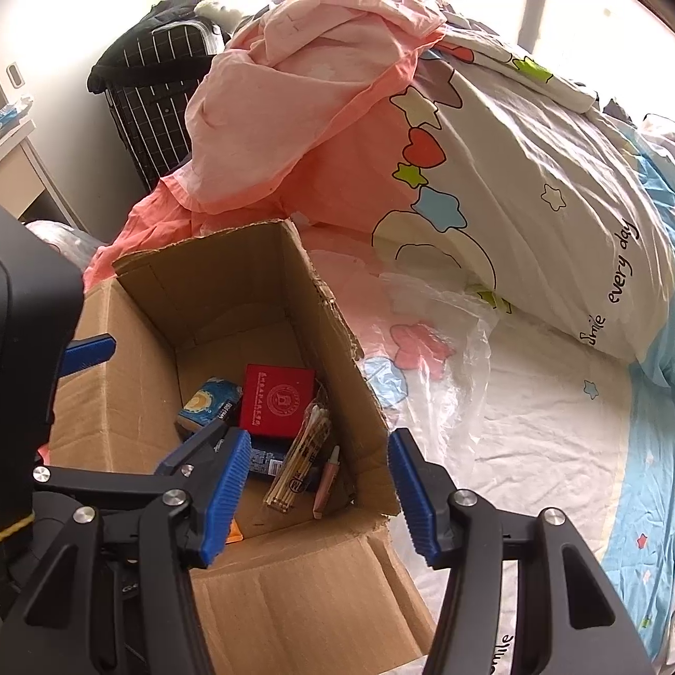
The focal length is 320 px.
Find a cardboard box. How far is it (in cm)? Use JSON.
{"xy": [309, 596], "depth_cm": 12.6}
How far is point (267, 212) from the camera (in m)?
0.405
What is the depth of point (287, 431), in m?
0.290
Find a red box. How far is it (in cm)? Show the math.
Location: (278, 394)
Edge pixels: (273, 436), (280, 367)
Span in pixels = √((280 − 273)² + (436 − 367)²) = 69 px
True span ≈ 6.7 cm
Depth = focal length × true span ÷ span in pixels = 320 × 6.7 ÷ 69 = 31.1 cm
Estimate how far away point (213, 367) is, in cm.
35.1
